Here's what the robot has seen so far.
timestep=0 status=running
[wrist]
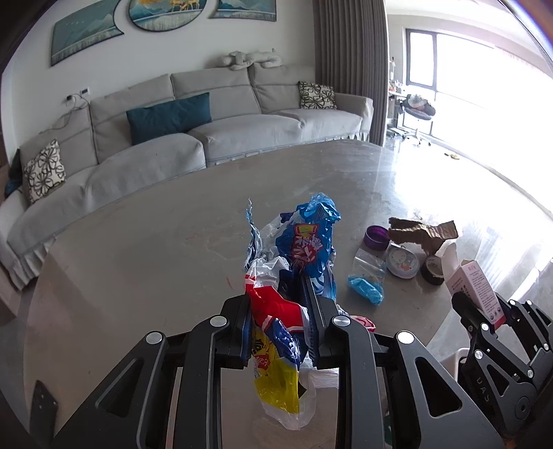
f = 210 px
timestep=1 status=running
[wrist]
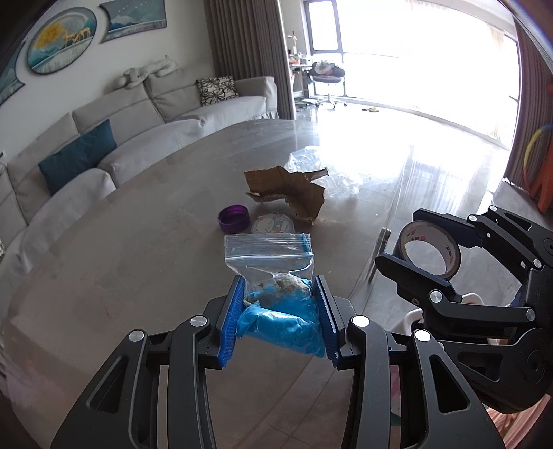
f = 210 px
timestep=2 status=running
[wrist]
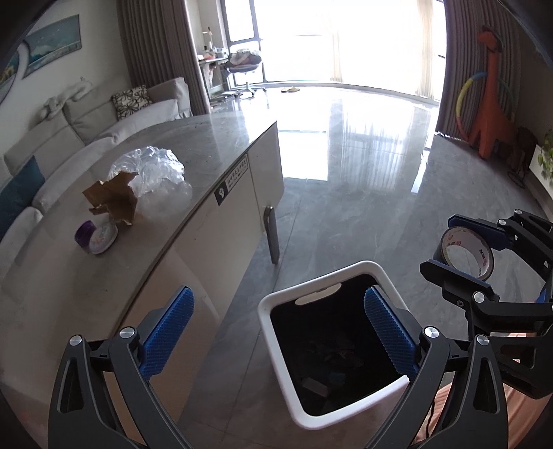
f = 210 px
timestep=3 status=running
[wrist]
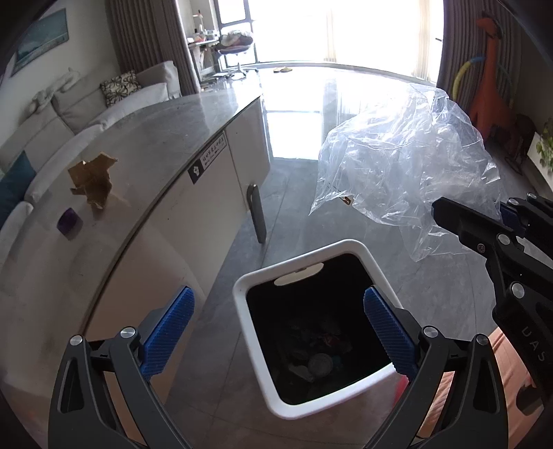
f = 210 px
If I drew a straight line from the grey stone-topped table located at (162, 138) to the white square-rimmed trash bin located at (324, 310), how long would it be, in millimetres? 499
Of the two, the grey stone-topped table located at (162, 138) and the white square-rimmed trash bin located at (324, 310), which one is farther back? white square-rimmed trash bin
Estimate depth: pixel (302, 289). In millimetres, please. 356
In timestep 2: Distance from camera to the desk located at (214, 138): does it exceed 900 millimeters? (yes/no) no
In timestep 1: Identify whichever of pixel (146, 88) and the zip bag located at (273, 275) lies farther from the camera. pixel (146, 88)
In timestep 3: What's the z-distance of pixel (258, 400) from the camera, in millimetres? 387
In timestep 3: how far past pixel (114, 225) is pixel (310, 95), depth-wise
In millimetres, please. 1422
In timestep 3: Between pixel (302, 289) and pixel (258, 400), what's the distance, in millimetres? 317
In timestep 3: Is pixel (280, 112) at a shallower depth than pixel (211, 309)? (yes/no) no
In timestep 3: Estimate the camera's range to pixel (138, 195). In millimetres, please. 235
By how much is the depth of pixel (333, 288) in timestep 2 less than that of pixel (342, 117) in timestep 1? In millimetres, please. 2005
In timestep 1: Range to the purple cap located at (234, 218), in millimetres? 304
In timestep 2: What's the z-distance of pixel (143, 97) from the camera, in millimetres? 1449
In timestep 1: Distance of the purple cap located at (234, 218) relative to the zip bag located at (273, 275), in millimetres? 202
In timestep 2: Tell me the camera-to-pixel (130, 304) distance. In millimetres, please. 172
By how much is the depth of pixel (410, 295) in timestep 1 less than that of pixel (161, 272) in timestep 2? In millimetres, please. 121
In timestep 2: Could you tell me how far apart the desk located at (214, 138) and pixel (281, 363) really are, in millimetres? 443
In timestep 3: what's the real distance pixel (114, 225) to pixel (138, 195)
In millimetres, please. 53
